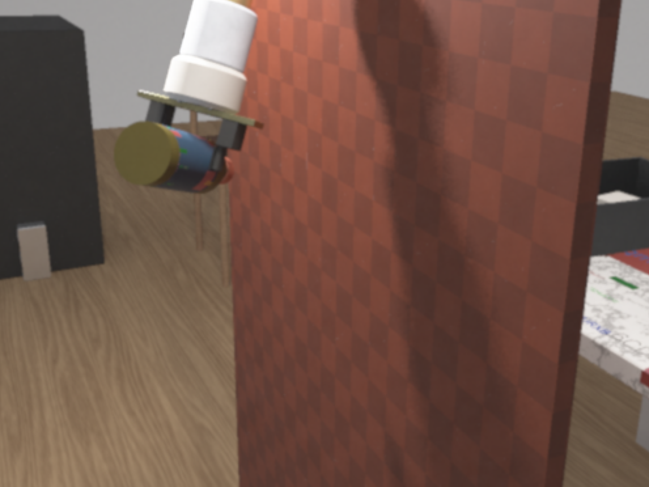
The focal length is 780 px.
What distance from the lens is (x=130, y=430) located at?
2.033 metres

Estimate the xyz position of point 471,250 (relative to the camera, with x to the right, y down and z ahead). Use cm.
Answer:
(12.4, 0.6, 64.8)

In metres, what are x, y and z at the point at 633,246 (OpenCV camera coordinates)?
(0.438, 0.005, 1.069)

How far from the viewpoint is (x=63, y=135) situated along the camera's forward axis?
282.6 cm

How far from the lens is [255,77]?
106.2 centimetres

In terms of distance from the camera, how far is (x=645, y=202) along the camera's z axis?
41.29 inches

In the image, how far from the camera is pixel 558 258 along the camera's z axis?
1.800 ft

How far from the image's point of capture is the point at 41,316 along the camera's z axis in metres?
2.637

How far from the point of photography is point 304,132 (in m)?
0.938

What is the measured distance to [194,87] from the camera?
0.728 metres

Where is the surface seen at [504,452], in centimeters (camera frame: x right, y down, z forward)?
(15.1, 17.5, 64.9)

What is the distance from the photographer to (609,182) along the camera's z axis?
1.263m
